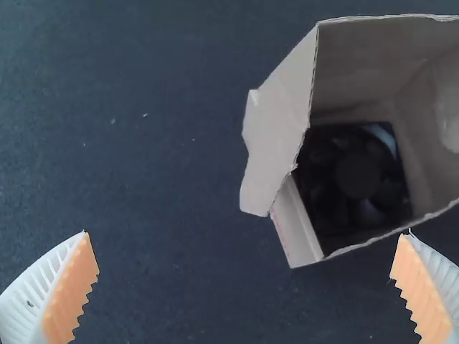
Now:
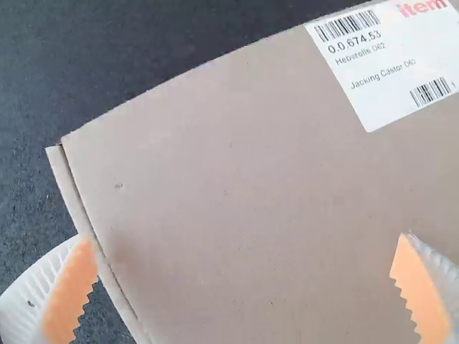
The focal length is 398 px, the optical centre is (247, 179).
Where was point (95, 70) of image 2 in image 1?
[239, 75]
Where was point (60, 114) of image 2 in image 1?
[211, 93]
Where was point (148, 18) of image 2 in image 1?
[275, 56]
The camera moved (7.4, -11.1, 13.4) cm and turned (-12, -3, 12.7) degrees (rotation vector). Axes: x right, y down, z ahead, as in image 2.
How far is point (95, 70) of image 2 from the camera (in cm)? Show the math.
Same point in image 1: (239, 75)
Lens distortion: too large to triangulate
Estimated depth ≈ 21.9 cm
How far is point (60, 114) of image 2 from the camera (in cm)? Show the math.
Same point in image 1: (211, 93)
Lens distortion: too large to triangulate
Estimated depth ≈ 21.6 cm
